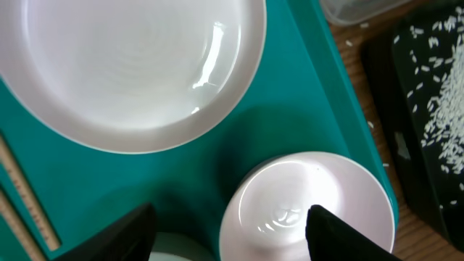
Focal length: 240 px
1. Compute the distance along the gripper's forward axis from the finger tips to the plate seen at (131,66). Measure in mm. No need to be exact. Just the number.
114
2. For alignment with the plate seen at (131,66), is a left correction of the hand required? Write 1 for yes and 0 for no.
1
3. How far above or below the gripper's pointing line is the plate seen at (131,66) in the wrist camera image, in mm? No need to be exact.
up by 37
